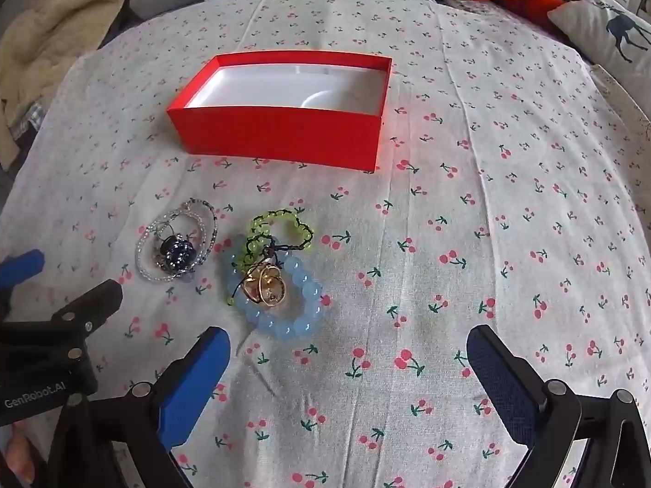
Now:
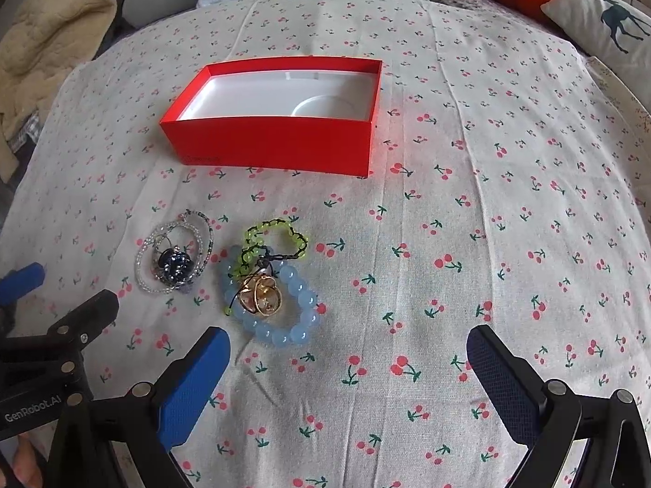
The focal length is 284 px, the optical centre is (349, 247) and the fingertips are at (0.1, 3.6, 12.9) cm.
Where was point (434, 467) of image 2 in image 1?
[436, 463]
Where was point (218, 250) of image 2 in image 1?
[222, 240]
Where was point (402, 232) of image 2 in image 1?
[407, 227]
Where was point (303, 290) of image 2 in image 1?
[308, 282]
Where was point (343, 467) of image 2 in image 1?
[344, 462]
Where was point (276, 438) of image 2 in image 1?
[276, 431]
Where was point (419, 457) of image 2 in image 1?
[421, 452]
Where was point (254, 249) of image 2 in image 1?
[259, 238]
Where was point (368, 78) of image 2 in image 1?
[377, 75]
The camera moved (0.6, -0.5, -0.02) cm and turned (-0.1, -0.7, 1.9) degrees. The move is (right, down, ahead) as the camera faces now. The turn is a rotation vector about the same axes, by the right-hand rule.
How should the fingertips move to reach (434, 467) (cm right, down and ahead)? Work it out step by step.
In image 1: (436, 463)
Lens distortion: too large to triangulate
Estimated depth ≈ 11.9 cm
Right of the camera ≈ 4.8 cm
Down from the camera ≈ 12.4 cm
From the fingertips = (right, down, depth) - fingertips = (4.8, 12.4, 11.9) - (0.1, 3.6, 12.9) = (4.7, 8.8, -1.0) cm
Would closing now pinch that exact spot? no
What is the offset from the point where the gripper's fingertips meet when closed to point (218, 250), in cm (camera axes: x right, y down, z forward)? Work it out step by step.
In image 1: (222, 240)
Lens distortion: small
Without the rotation = (222, 240) rotated by (0.1, 0.7, -1.9) degrees = (226, 244)
Shift in x = 226 - 218 = 8 px, too small to triangulate
Estimated depth ≈ 18.9 cm
Right of the camera ≈ -9.4 cm
Down from the camera ≈ 0.2 cm
From the fingertips = (right, down, depth) - fingertips = (-9.4, 0.2, 18.9) - (0.1, 3.6, 12.9) = (-9.5, -3.4, 6.0) cm
Would closing now pinch that exact spot? no
